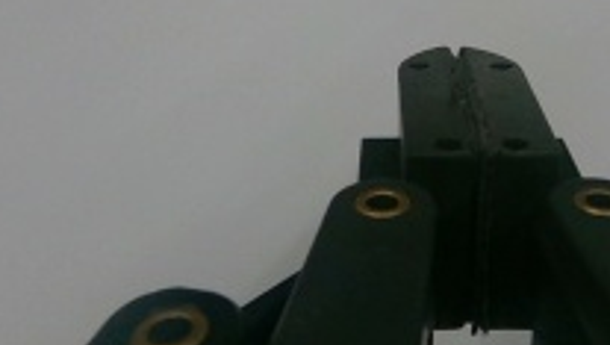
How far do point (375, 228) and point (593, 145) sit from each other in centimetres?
9.8

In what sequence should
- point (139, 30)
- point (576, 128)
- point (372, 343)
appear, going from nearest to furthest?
point (372, 343) < point (576, 128) < point (139, 30)

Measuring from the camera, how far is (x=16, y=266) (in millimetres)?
161

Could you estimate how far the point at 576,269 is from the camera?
0.065m

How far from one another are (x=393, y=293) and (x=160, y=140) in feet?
0.396

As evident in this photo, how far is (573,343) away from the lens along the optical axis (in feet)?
0.230

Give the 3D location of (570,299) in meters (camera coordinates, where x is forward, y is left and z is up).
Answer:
(0.068, -0.029, -0.014)

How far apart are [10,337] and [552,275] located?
0.400ft

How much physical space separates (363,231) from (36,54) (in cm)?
15.6

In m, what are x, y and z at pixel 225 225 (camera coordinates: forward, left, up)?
(0.155, 0.018, -0.012)

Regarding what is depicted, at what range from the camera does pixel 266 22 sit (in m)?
0.188

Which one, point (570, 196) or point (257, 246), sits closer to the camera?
point (570, 196)

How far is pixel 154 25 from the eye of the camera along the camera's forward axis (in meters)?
0.195

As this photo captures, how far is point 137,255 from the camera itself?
15.6 centimetres

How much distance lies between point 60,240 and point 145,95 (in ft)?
0.142

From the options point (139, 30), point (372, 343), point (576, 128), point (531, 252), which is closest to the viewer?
point (372, 343)

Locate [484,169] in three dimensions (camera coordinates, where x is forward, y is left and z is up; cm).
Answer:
(7.8, -2.3, 0.0)

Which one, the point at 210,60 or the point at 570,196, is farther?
the point at 210,60

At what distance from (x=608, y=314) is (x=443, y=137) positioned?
0.033m

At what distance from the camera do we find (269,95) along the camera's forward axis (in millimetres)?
173

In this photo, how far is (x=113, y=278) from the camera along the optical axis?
0.154 m

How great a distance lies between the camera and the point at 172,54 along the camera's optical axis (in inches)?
7.39

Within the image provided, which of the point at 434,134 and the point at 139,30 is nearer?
the point at 434,134
